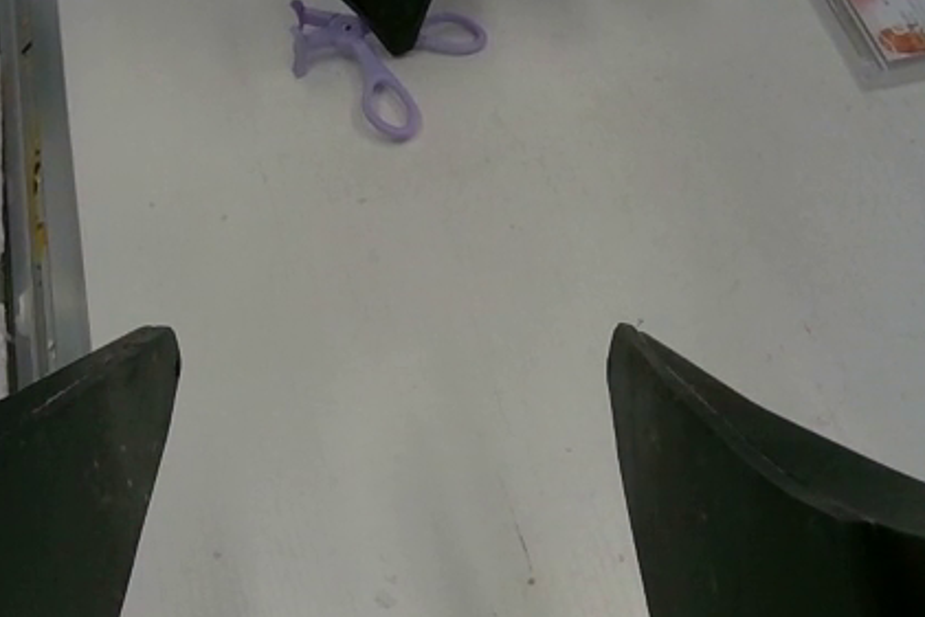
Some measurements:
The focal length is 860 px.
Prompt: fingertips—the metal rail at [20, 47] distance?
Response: 417 millimeters

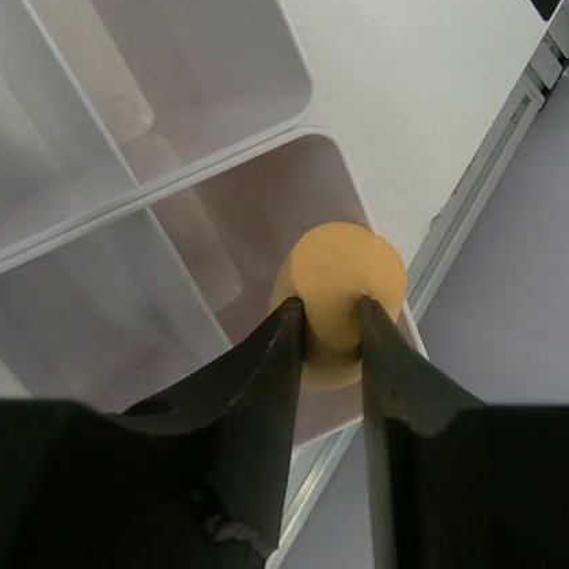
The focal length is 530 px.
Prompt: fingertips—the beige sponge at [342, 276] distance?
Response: 12 millimeters

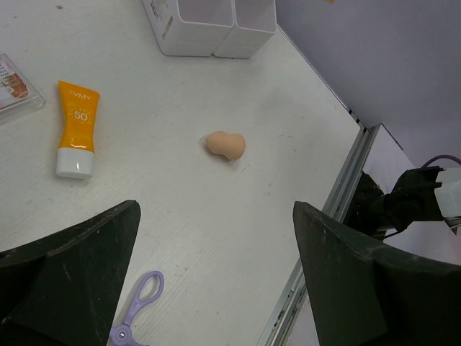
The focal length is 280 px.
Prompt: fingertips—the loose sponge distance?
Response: 252 millimeters

